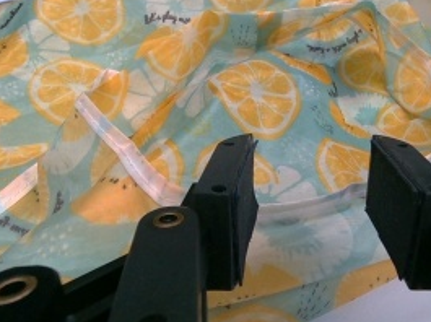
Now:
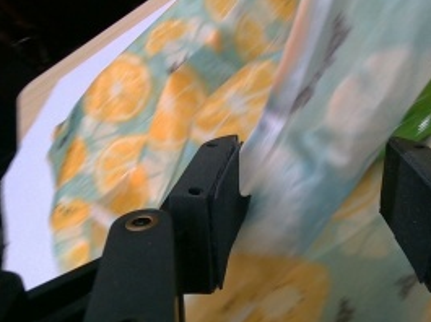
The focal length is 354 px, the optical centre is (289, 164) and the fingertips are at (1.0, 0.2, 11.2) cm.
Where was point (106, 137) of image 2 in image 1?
[55, 51]
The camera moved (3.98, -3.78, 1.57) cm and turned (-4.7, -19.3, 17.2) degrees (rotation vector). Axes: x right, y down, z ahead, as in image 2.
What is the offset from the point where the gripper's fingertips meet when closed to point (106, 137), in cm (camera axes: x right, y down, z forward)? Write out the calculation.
In image 1: (55, 51)
Lens distortion: small
With the camera's turn undone = (55, 51) rotated by (4.7, 19.3, -17.2) degrees = (173, 87)
Disparity in x = 173 - 106 = 67 px
Pixels from centre = 173 - 289 = -116 px
Depth = (focal length * move right - pixels from centre * move ahead) / disparity = (354 * 3.98 - (-116) * 1.57) / 67 = (1408.92 - (-182.12)) / 67 = 1591.04 / 67 = 23.7 cm
Right of the camera = (x - centre x) * depth / focal length = (106 - 289) * 23.7 / 354 = -12.3 cm
Down from the camera = (y - centre y) * depth / focal length = (137 - 164) * 23.7 / 354 = -1.8 cm
From the fingertips = (right, down, depth) - fingertips = (-12.3, -1.8, 23.7) - (1.0, 0.2, 11.2) = (-13.3, -2.0, 12.5) cm
Would closing now pinch that exact spot? no
